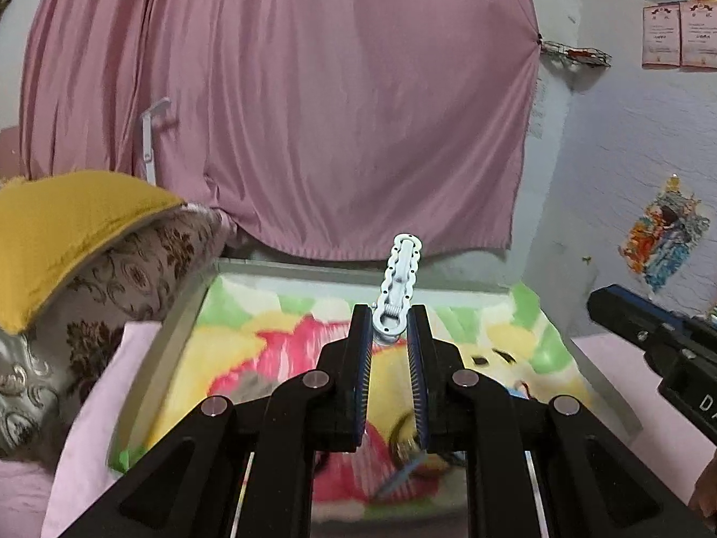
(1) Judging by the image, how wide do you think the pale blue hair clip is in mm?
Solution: Probably around 15 millimetres.
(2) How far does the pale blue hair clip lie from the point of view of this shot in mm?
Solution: Somewhere near 145 millimetres.
